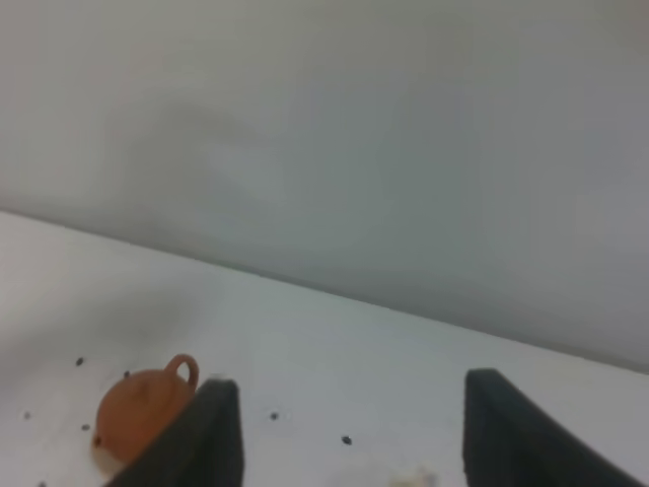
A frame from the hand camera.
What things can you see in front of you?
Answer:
Dark gripper fingers, a rounded brown object with a loop, a white surface with dark dots, a grey wall
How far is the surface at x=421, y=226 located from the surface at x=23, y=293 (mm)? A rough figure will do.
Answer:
512mm
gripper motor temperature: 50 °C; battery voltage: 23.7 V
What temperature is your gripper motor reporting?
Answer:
My gripper motor is reporting 50 °C.
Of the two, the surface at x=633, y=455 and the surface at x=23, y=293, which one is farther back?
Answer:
the surface at x=23, y=293
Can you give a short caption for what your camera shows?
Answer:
A robot gripper hovers over a white, dark-dotted surface with a rounded brown object on the left.
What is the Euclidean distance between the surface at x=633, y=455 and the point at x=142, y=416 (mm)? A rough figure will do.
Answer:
442mm
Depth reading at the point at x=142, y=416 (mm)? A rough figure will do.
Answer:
521mm
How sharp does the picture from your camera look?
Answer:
Slightly blurry and soft
